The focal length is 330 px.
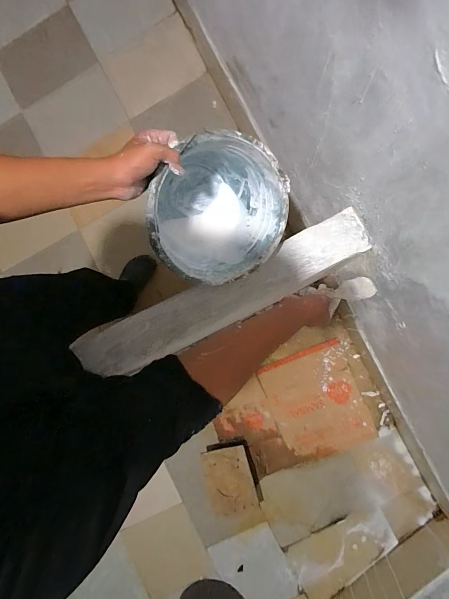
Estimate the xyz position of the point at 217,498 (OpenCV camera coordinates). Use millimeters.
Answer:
(-26, 741, 1242)

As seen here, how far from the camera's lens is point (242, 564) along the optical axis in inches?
54.10

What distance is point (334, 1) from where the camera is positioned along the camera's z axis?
0.435m

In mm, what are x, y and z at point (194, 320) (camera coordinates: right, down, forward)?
(-65, 45, 724)

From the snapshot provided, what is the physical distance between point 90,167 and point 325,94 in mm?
410

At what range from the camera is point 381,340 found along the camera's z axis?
972 millimetres

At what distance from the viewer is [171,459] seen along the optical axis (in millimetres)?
1408

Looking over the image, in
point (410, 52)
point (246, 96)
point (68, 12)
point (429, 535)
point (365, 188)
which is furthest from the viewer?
point (68, 12)

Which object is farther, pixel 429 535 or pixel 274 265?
pixel 429 535

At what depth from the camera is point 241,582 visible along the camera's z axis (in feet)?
4.462

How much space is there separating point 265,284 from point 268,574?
1301mm

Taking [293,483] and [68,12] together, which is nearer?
[293,483]

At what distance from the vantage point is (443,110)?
0.342 metres

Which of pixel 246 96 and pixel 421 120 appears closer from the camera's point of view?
pixel 421 120

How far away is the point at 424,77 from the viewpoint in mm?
350

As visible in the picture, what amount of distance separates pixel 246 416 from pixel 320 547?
1.941 ft

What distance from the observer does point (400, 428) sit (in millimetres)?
1204

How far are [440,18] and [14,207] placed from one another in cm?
50.7

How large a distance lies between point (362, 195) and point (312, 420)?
3.122ft

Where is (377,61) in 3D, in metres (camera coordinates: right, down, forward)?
(0.188, -0.291, 0.408)

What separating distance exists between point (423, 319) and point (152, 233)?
1.698ft

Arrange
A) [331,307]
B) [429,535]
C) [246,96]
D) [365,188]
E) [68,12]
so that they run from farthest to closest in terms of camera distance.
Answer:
[68,12]
[429,535]
[246,96]
[331,307]
[365,188]

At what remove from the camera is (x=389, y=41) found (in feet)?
1.230
